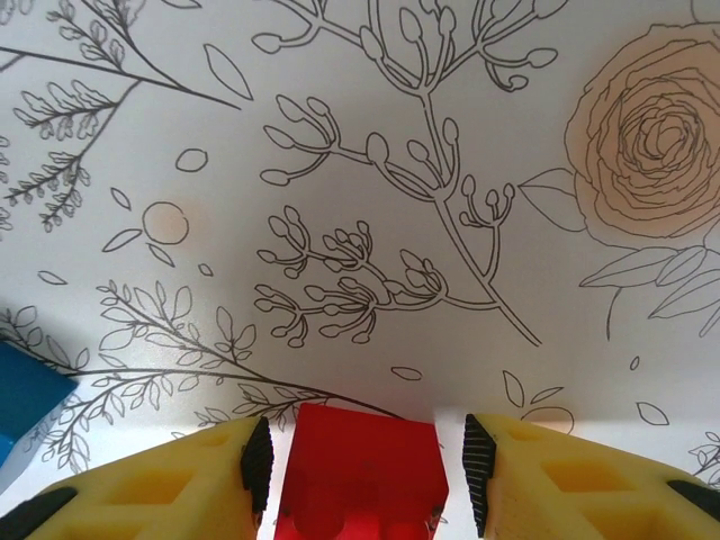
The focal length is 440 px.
1. With pixel x growing to the right, is the x of the blue brick near [25, 394] minus the x of the small red brick near [362, 478] positive or negative?
negative
2. If a vertical line swept across the image from left to right, which would it hit last: the small red brick near [362, 478] or the blue brick near [25, 394]?
the small red brick
